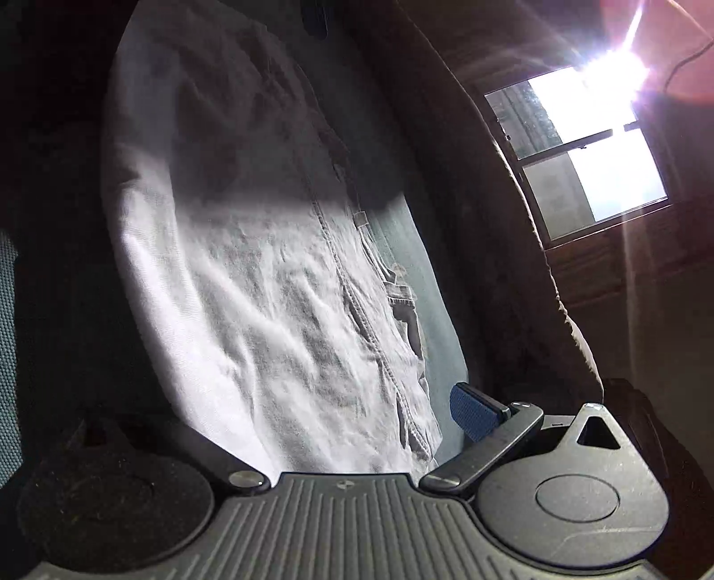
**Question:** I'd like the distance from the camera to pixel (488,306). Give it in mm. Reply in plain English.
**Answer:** From where the picture was taken, pixel (488,306) is about 893 millimeters away.

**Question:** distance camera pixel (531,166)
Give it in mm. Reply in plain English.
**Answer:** Measured from the camera, pixel (531,166) is 2303 millimeters away.

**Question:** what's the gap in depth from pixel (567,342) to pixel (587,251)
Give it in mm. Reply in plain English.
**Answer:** Depth-wise, pixel (587,251) exceeds pixel (567,342) by 1215 millimeters.

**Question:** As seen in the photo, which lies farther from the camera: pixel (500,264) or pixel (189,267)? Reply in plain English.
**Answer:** Checking pixel (500,264) against pixel (189,267), the farther from the camera turns out to be pixel (500,264).

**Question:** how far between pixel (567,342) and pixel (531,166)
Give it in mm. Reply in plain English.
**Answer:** Measured in 3D, the distance from pixel (567,342) to pixel (531,166) is 2126 millimeters.

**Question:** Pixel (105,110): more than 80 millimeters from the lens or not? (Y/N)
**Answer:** Y

